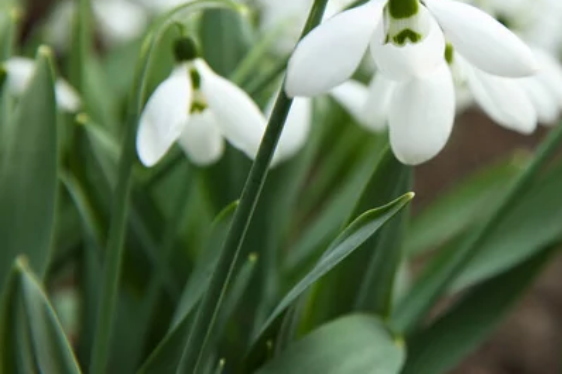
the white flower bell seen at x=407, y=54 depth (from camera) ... 23.1 centimeters
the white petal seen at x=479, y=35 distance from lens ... 22.6 centimeters
